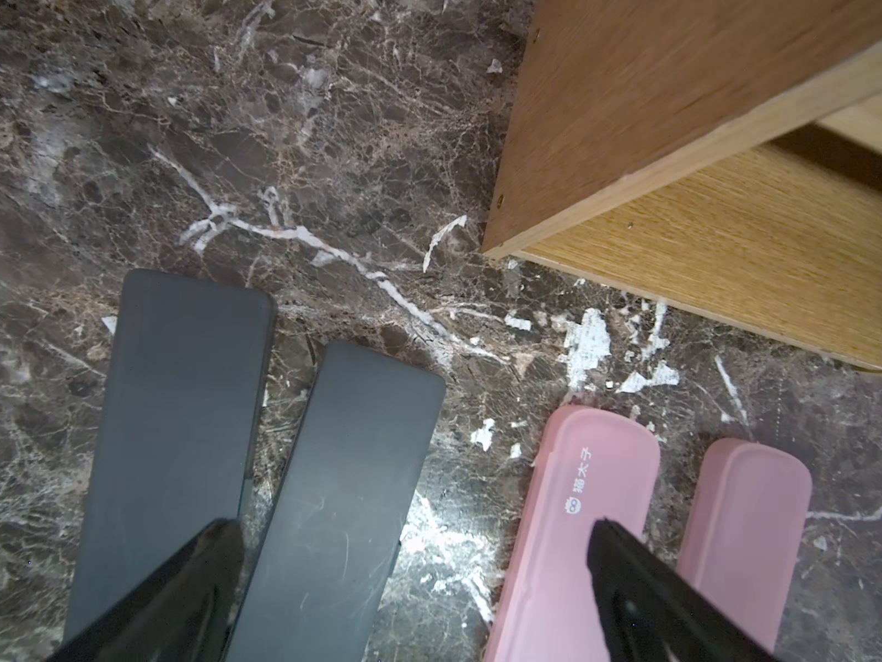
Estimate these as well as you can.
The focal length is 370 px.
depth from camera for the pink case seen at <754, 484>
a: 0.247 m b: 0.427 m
a
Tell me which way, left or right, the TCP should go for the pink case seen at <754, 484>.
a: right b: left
a
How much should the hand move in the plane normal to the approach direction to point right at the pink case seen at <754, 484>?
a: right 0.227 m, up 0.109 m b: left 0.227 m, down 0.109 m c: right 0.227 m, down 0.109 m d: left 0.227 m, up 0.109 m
c
